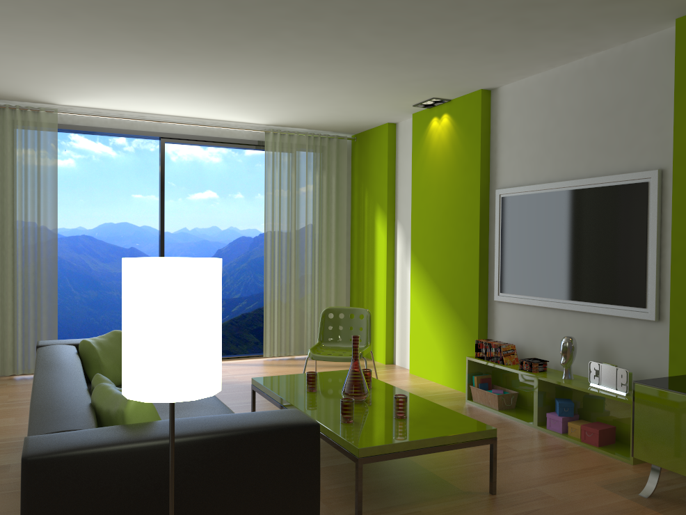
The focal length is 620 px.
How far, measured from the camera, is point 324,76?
4.90 m

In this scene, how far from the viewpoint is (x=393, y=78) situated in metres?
4.95

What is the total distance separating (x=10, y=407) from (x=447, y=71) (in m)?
4.29

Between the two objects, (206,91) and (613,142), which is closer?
(613,142)

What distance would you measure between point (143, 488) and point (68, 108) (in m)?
5.13

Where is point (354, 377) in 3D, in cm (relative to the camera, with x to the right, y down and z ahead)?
(7, 72, 369)

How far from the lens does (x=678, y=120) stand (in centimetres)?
362

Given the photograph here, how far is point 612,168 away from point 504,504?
2348mm

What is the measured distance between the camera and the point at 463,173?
5.49 metres

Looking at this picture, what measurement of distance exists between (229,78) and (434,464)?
10.9ft

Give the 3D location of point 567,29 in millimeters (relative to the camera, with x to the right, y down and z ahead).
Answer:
(1385, -1407, 3826)

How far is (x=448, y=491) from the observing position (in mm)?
3244

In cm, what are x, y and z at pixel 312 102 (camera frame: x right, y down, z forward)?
(-28, -145, 580)

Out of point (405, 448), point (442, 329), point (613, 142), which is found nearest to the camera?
point (405, 448)

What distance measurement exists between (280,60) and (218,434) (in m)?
3.11

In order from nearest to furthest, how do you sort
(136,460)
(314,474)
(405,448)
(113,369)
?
(136,460) → (314,474) → (405,448) → (113,369)

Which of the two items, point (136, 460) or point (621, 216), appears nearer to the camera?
point (136, 460)

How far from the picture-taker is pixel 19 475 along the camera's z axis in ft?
11.1

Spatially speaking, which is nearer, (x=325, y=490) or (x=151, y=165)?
(x=325, y=490)

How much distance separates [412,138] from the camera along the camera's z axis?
246 inches

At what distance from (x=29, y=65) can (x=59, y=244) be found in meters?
7.74

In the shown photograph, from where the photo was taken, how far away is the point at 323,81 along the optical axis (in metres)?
5.05

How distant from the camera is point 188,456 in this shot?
210cm
